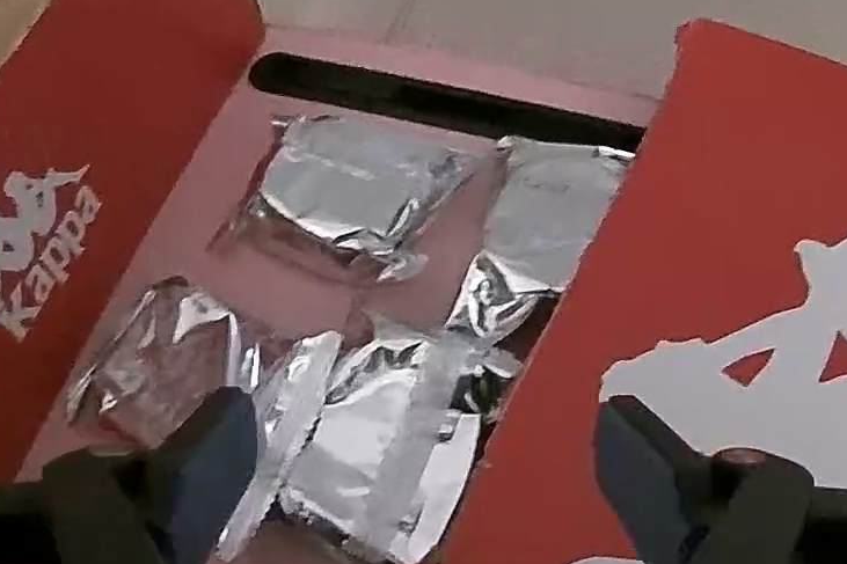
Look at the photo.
> Does hugging the right side of the frame give less or more clearance from the silver foil packet at pixel <552, 204> than hugging the left side?
Less
> If the shiny foil packet at pixel <345, 189> were shoved straight away from the silver foil packet at pixel <552, 204>, which way would it slide in the camera's view, right or left?
Left
